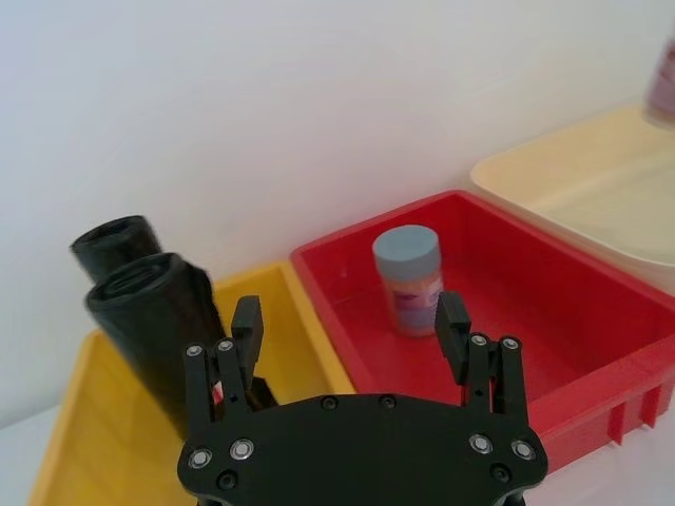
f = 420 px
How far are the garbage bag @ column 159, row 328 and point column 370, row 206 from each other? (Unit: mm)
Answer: 276 millimetres.
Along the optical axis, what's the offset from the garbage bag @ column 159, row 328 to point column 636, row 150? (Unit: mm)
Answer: 310 millimetres.
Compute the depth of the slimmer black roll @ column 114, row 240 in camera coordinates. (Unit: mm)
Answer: 251 millimetres.
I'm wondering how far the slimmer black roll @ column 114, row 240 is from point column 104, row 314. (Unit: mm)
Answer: 84 millimetres.
